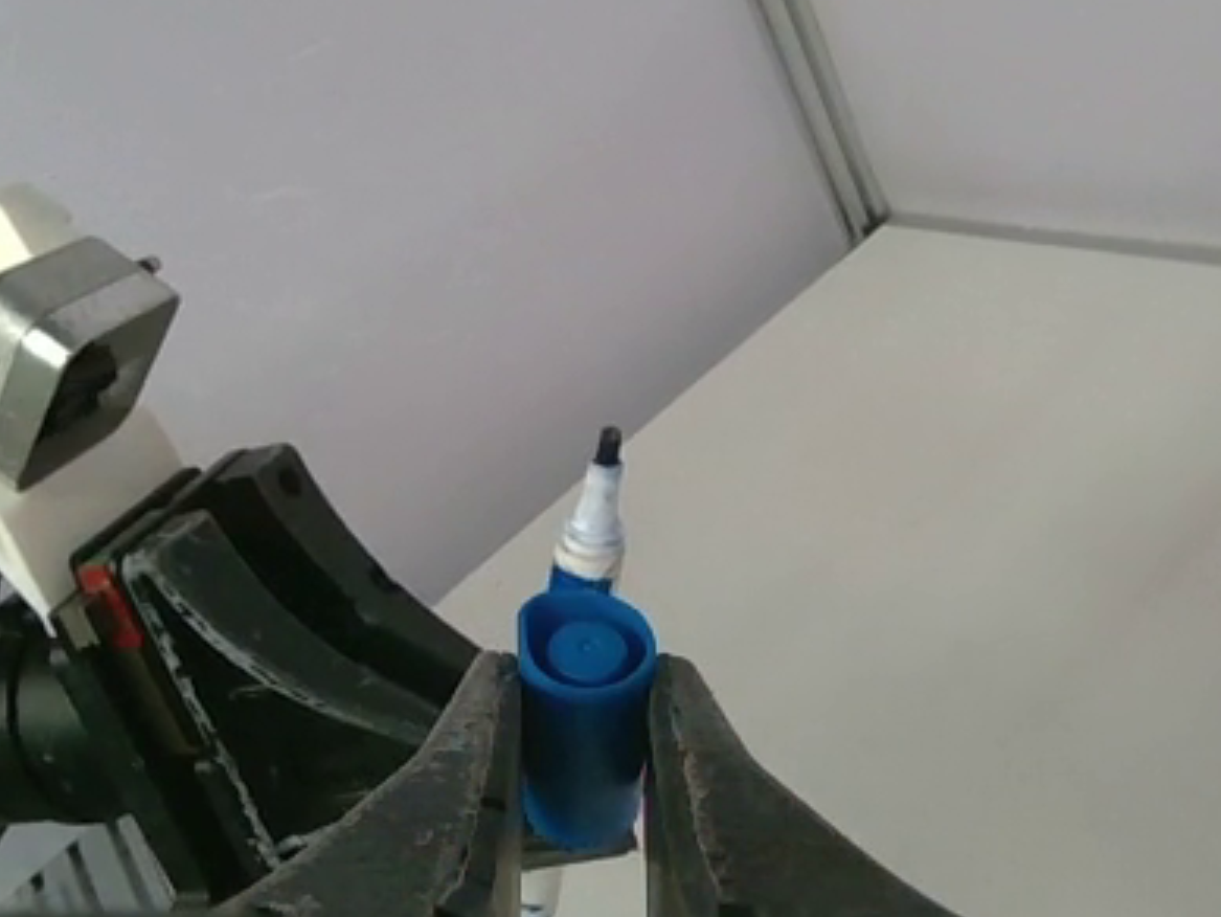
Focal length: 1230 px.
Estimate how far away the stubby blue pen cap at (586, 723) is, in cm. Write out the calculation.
Actual size ≈ 3.2 cm
Endpoints: (586, 591), (586, 849)
Apparent size = 849 - 591 = 258 px
Distance from the camera = focal length * actual size / apparent size = 1230 * 3.2 / 258 = 15.3 cm
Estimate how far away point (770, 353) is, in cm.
90.4
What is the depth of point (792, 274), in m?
1.020
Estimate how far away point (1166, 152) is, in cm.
74.6
